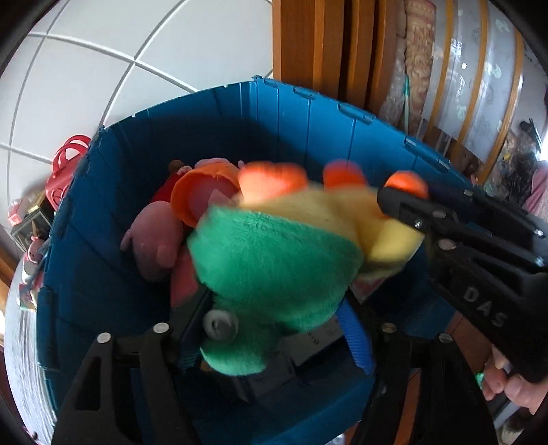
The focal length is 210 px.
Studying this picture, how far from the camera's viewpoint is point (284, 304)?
86 millimetres

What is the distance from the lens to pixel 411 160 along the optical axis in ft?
0.657

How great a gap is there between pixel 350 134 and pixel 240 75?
1.739ft

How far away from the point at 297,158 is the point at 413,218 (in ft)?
1.123

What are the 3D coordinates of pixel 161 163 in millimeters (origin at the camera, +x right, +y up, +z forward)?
(-278, 168, 449)

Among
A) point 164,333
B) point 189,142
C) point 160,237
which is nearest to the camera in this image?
point 164,333

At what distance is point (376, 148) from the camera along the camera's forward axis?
238 mm

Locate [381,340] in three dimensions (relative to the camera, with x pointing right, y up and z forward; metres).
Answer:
(0.041, -0.041, 0.064)

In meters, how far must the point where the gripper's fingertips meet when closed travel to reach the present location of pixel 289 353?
0.130

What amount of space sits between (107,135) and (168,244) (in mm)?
313

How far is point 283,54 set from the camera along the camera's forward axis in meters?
0.463

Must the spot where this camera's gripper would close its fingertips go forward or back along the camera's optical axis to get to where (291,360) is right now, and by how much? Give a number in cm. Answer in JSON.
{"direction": "forward", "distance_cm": 7.5}

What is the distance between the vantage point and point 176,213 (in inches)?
9.77

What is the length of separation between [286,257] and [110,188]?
344mm

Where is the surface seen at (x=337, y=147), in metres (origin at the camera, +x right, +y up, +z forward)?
(0.100, 0.131, 0.300)

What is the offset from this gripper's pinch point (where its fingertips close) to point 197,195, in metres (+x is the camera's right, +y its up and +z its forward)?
(-0.092, 0.078, 0.113)

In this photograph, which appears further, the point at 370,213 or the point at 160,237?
the point at 160,237

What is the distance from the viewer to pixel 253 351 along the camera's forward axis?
81mm

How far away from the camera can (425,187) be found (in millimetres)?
114

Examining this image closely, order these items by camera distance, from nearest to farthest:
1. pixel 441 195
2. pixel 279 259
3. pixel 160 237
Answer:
pixel 279 259
pixel 441 195
pixel 160 237

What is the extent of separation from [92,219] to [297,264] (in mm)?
251

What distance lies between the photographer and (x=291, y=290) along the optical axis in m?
0.086

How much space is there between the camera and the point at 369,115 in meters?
0.230

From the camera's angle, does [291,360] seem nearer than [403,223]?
No

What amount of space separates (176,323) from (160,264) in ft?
0.613

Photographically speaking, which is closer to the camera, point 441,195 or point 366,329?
point 366,329

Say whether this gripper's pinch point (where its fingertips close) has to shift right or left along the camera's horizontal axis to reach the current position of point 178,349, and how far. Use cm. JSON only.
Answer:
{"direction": "left", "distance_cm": 3.4}
